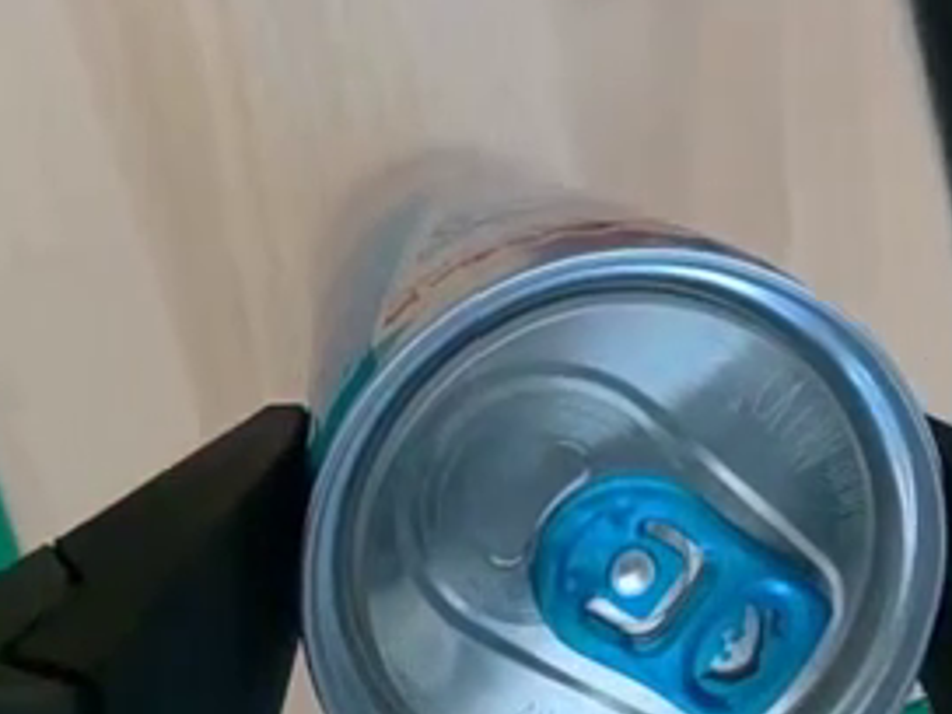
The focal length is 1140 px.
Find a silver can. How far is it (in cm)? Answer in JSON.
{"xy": [624, 572], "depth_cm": 8.7}
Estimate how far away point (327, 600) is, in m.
0.088
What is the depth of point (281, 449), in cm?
9.4
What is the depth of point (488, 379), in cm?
8.8
